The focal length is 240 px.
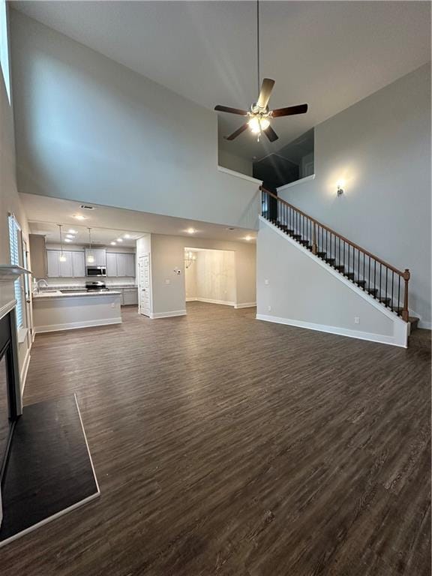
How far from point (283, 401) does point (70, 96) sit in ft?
19.8

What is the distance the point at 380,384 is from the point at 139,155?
589cm

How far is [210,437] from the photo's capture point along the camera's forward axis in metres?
2.14

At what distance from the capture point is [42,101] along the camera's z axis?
4.01 meters

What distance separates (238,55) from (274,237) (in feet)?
13.4

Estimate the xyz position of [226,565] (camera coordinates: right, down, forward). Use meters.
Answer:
(0.05, 1.37, 1.18)

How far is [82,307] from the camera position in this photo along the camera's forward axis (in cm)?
669

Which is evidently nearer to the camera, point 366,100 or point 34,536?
point 34,536

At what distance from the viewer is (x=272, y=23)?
423 centimetres

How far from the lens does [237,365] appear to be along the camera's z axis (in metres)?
3.82

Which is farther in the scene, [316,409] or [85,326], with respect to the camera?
[85,326]

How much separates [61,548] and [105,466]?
57 centimetres

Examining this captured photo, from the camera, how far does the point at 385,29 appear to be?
14.4 feet

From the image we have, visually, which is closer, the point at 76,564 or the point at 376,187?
the point at 76,564

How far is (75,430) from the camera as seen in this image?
2.30 m

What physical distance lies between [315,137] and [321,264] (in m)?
4.29

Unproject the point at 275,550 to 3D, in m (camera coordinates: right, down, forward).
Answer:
(0.31, 1.36, 1.25)

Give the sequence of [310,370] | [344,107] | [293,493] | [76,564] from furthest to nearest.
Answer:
[344,107] → [310,370] → [293,493] → [76,564]

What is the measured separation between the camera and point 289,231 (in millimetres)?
7379

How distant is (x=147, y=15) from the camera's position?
404cm

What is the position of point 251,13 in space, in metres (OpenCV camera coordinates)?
(0.60, -4.64, 4.05)

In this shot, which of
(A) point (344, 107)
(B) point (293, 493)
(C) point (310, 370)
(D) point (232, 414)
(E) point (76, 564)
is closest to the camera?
(E) point (76, 564)

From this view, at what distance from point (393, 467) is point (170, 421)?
188 centimetres
